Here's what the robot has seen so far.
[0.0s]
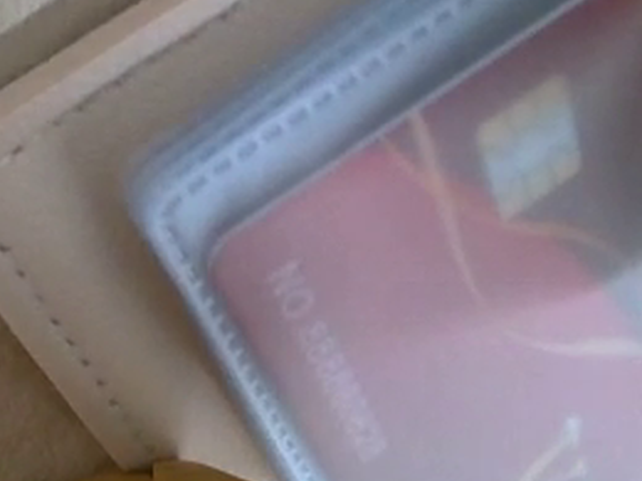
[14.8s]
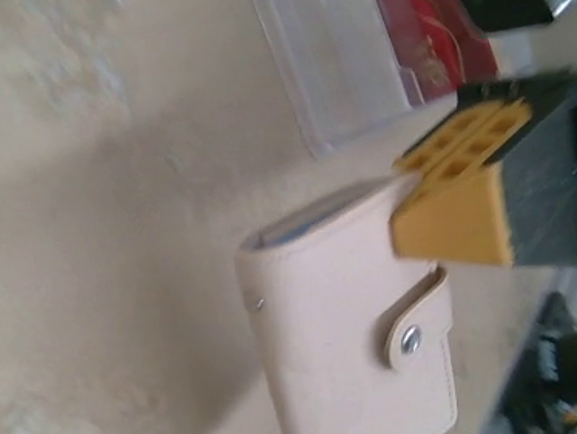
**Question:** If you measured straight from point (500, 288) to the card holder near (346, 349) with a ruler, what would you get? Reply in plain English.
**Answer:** approx 37.3 centimetres

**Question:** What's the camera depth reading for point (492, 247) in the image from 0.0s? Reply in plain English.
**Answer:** I'd estimate 8.6 centimetres.

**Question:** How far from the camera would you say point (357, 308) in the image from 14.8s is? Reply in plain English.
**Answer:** Roughly 19.6 centimetres from the viewpoint.

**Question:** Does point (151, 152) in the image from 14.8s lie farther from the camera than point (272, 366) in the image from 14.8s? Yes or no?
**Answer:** Yes

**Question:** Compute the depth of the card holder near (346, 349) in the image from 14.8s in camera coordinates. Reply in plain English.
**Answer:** I'd estimate 19.4 centimetres.

